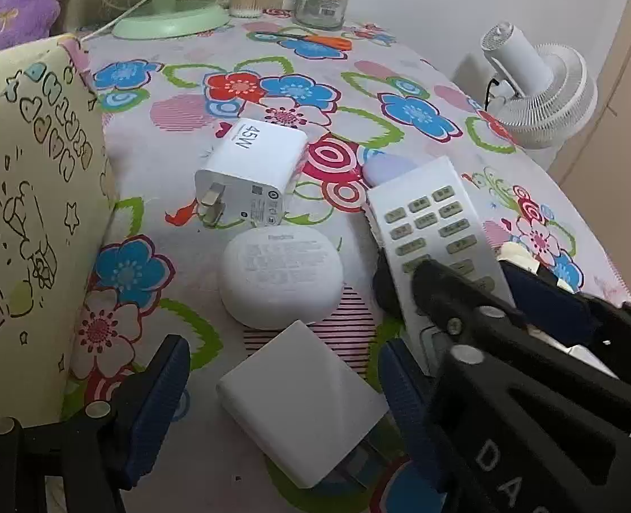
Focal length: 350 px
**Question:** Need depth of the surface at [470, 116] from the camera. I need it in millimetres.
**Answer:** 324

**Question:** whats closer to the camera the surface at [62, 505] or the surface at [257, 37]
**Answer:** surface at [62, 505]

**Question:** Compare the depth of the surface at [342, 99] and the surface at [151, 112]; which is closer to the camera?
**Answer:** surface at [151, 112]

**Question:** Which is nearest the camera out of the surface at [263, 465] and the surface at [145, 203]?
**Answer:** surface at [263, 465]

